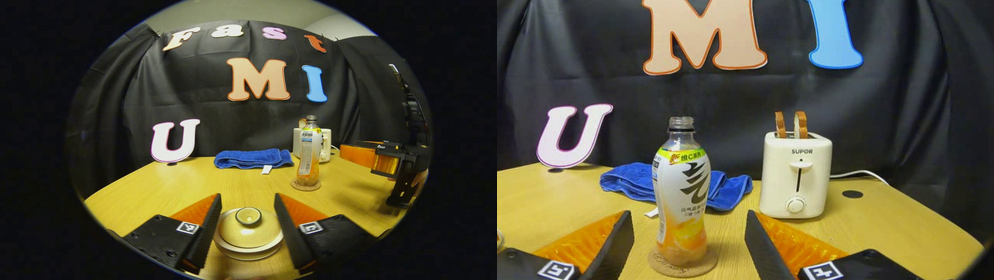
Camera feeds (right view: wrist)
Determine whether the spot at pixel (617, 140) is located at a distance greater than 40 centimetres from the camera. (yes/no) yes
